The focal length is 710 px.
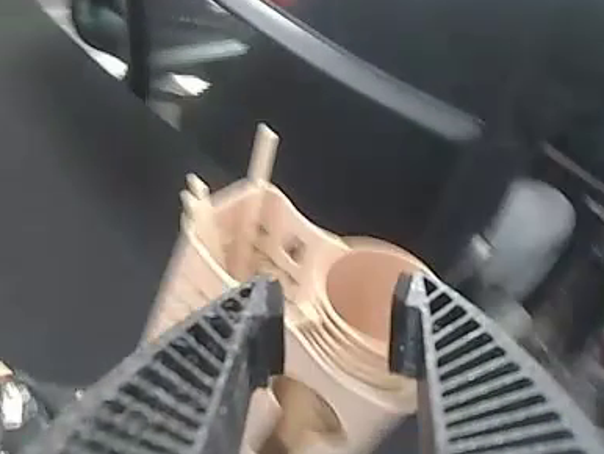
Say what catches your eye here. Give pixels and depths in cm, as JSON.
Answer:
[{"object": "basket", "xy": [277, 434], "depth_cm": 38.9}]

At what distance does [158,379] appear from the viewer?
0.340 ft

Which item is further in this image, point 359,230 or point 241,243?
point 359,230

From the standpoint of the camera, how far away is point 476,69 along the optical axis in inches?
26.31

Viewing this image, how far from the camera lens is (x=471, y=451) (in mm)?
90

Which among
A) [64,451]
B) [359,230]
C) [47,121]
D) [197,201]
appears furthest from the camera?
[359,230]

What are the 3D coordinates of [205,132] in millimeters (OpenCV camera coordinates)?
(-98, -97, 727)

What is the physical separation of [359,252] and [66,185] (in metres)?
0.286

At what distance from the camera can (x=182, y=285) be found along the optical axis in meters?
0.382

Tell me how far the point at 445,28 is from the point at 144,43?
0.312 meters

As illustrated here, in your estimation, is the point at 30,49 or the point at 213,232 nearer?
the point at 213,232

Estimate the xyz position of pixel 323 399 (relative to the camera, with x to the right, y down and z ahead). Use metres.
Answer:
(0.011, 0.084, 0.353)

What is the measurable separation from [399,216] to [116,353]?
32.4cm

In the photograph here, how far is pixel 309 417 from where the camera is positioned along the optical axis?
36.7 cm

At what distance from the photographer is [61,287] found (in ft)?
1.611

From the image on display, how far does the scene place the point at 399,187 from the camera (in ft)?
2.223

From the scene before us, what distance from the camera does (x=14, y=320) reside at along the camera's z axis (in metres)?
0.462

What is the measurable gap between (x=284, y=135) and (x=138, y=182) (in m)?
0.163
